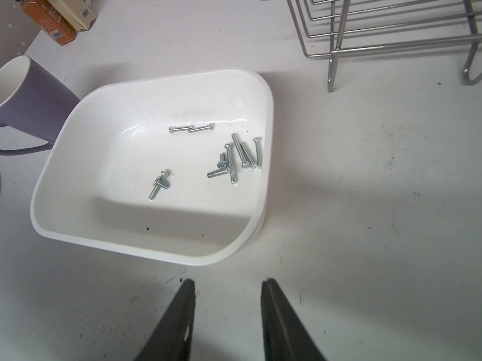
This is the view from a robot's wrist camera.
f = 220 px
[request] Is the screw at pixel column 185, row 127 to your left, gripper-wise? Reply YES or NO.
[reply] YES
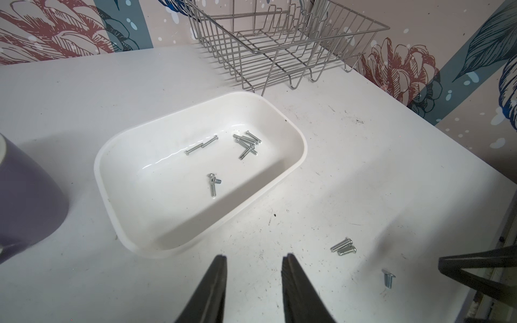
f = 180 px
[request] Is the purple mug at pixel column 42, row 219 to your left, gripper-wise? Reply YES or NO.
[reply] YES
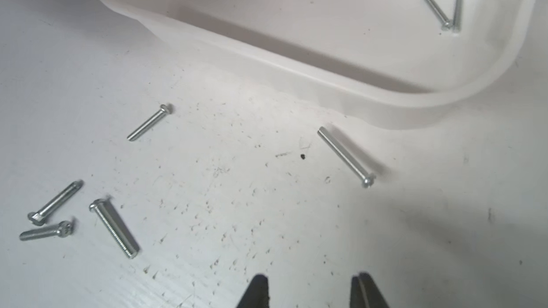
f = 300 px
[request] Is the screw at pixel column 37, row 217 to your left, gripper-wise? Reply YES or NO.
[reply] YES
